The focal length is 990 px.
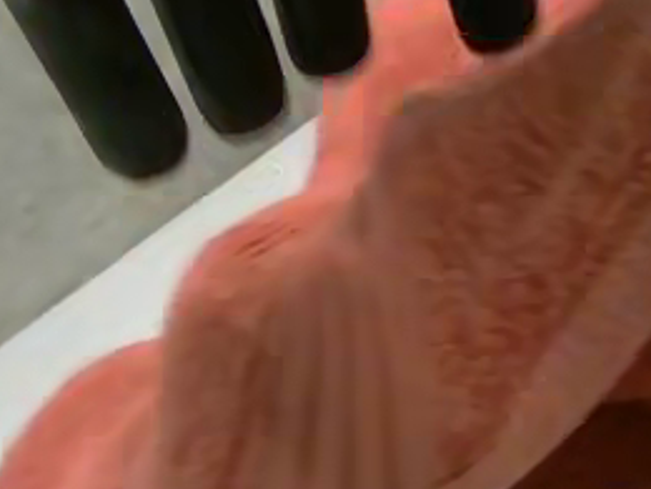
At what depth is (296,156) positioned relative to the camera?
22.03 inches

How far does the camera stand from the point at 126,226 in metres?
0.565

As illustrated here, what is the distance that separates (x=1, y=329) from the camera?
21.49 inches

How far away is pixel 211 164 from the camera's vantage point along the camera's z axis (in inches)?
22.82

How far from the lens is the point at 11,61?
53.6cm

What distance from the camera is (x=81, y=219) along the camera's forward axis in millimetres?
556

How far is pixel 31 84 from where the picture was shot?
54.0 cm

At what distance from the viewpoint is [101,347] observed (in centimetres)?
47.2

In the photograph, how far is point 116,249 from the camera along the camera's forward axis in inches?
22.21
